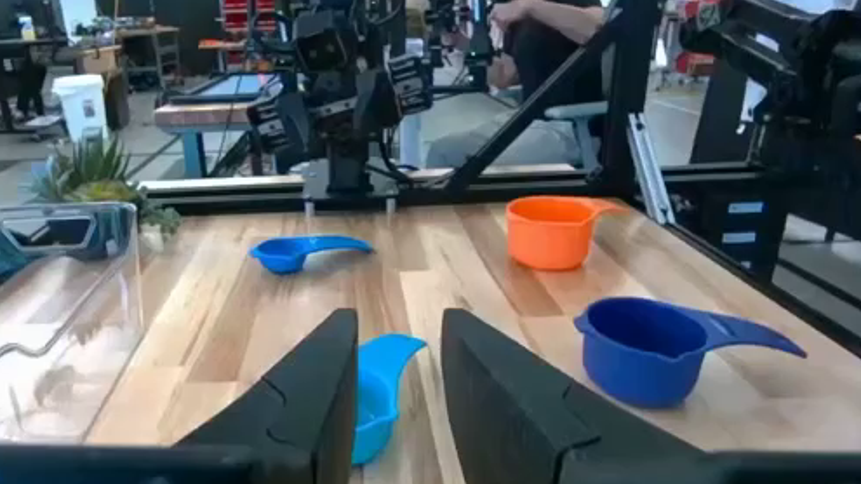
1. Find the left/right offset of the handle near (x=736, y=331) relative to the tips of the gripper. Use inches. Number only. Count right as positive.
+9
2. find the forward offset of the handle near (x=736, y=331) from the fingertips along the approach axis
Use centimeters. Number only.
22
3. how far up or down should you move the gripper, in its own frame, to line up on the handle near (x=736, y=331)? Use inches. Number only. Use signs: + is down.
+5
